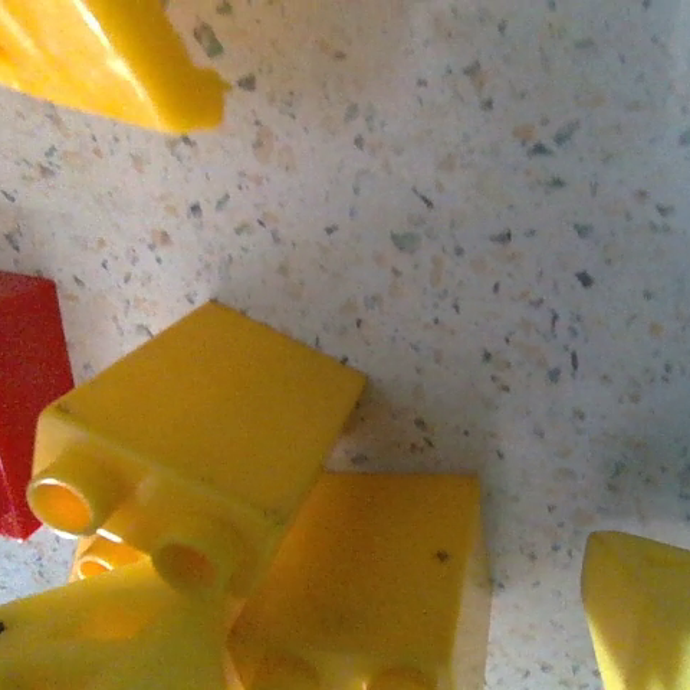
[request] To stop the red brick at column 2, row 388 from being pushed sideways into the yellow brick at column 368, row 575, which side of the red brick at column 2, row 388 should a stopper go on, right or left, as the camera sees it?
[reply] Right.
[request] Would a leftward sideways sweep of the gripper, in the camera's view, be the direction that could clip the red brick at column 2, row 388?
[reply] Yes.
